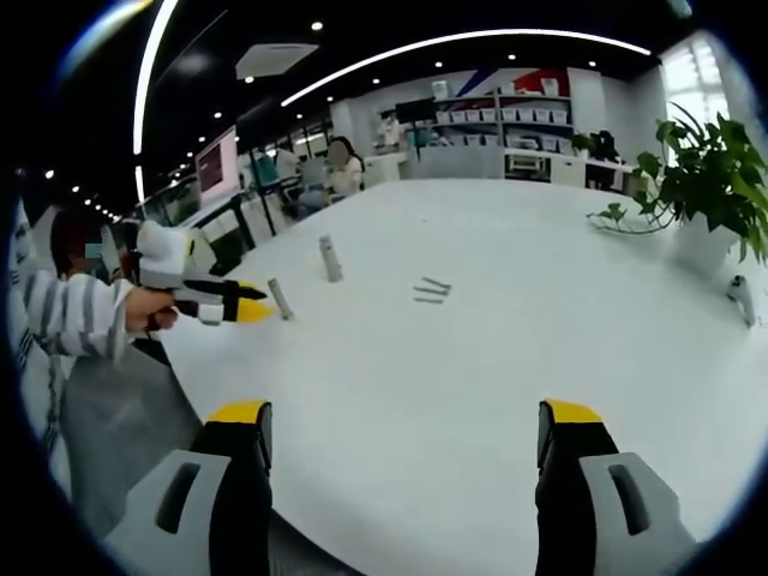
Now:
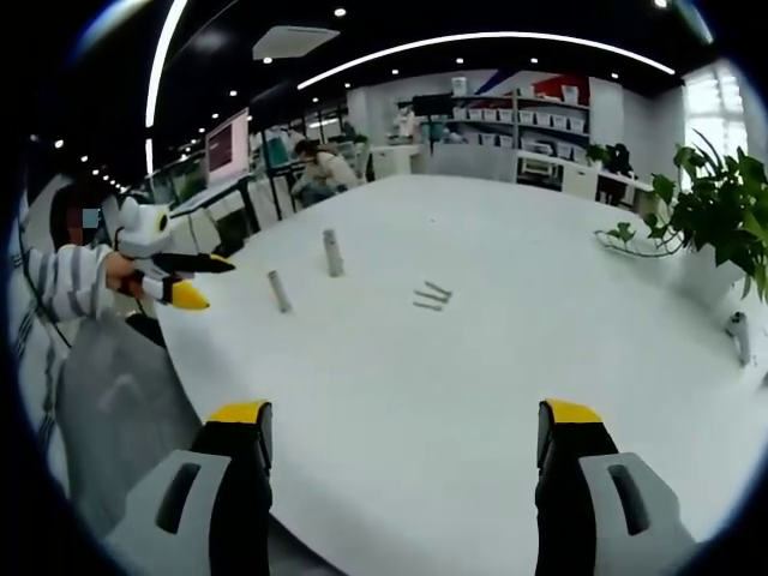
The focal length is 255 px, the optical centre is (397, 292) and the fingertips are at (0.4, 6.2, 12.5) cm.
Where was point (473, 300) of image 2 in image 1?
[471, 293]
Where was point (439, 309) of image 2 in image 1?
[440, 301]
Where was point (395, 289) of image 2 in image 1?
[393, 290]
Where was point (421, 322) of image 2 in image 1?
[421, 319]
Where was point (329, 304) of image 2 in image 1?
[330, 308]
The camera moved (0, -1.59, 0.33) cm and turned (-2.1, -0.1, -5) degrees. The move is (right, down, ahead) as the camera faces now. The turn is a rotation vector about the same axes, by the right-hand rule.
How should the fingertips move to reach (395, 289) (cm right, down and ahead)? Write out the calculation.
Match in image 1: (393, 290)
Lens distortion: small
Without the rotation = (393, 290) rotated by (2.1, 0.1, 5) degrees = (394, 280)
Shift in y = 280 - 289 = -9 px, too small to triangulate
Depth by eye ≈ 36.7 cm
Right of the camera = (x - centre x) · depth / focal length = (395 - 397) · 36.7 / 255 = -0.3 cm
Down from the camera = (y - centre y) · depth / focal length = (289 - 292) · 36.7 / 255 = -0.4 cm
From the fingertips = (right, down, depth) - fingertips = (-0.3, -0.4, 36.7) - (0.4, 6.2, 12.5) = (-0.7, -6.6, 24.2) cm
Between the fingers? no
